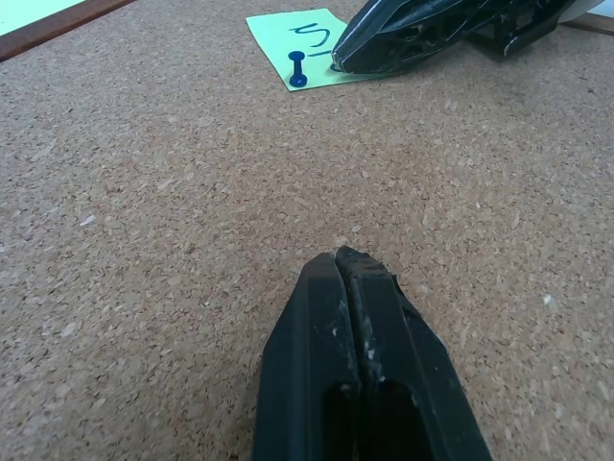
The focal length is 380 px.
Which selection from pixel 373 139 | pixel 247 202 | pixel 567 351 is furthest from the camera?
pixel 373 139

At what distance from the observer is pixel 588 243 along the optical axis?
0.115m

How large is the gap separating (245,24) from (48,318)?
17.2 cm

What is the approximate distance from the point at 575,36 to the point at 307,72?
149 mm

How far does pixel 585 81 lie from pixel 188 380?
0.674ft

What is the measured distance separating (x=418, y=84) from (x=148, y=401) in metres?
0.157

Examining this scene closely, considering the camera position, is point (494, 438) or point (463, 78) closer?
point (494, 438)

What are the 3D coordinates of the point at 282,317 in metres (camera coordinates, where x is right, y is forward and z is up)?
(-0.005, 0.082, -0.018)

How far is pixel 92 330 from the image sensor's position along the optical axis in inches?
3.75

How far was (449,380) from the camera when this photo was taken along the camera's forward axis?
0.199 ft

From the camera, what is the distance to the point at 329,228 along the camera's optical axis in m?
0.116

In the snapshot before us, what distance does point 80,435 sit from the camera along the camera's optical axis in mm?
81

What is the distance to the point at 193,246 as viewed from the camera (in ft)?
0.365

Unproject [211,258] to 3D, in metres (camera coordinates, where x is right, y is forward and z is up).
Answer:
(-0.027, 0.109, -0.007)

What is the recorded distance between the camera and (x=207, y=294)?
0.102 meters

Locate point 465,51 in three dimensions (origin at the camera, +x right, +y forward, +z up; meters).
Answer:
(0.079, 0.186, 0.091)

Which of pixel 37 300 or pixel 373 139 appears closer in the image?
pixel 37 300

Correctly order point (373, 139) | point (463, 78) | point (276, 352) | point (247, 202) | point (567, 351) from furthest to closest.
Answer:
point (463, 78)
point (373, 139)
point (247, 202)
point (567, 351)
point (276, 352)

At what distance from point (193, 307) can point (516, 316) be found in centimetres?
8.5

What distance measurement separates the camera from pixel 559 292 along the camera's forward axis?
10.4cm

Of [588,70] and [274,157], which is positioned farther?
[588,70]

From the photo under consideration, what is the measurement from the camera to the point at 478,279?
0.106 metres

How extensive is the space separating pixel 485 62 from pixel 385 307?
6.37 inches
